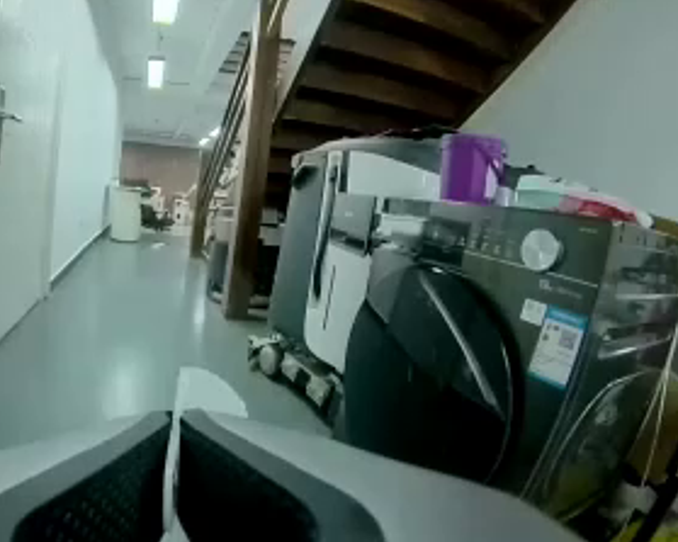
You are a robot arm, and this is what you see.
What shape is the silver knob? The silver knob is round.
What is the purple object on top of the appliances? Bucket
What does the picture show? An indoor hallway with a glossy floor has appliances and other items stored beneath a flight of stairs.
What's the distance from my viewpoint to the purple cup located at (x=472, y=164) in meters? Number only. 0.90
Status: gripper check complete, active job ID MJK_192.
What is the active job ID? The active job ID is MJK_192.
